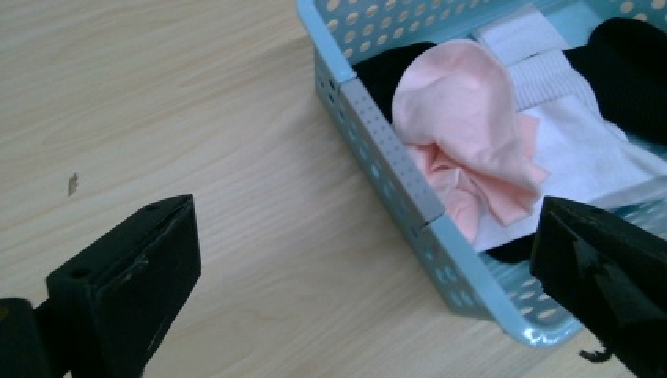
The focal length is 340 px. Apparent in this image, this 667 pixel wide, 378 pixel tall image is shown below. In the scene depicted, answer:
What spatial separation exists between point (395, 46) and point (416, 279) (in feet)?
0.590

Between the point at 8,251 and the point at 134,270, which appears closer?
the point at 134,270

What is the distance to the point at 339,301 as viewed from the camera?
21.6 cm

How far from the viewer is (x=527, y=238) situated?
221mm

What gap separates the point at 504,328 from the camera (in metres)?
0.136

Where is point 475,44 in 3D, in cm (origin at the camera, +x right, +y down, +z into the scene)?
(9.6, -9.8, 23.0)

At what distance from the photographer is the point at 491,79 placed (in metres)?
0.228

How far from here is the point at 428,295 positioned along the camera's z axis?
8.68 inches

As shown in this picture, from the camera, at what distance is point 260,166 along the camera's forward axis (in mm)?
242

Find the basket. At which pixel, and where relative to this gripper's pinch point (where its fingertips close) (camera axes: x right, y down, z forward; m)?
(386, 148), offset (0.015, -0.026, 0.045)

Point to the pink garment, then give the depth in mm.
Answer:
(463, 134), 205 mm

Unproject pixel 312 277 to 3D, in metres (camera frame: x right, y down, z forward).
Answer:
(-0.014, 0.057, 0.220)

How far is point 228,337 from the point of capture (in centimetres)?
20.5

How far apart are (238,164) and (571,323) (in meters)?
0.207

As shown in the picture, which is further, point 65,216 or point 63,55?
point 63,55

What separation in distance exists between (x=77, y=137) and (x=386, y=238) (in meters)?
0.228

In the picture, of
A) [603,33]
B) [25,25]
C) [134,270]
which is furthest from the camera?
[603,33]

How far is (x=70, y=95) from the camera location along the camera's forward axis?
0.251 metres

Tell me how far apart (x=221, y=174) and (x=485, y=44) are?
23.7 cm

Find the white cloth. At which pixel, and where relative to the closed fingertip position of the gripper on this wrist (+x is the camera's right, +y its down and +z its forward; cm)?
(581, 148), offset (15.7, -3.5, 11.4)
